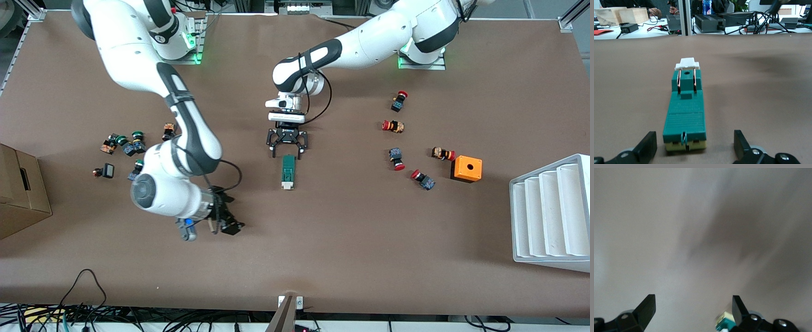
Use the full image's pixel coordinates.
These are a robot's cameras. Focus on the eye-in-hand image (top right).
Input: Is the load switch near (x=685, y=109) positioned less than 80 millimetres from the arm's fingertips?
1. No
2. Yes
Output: 2
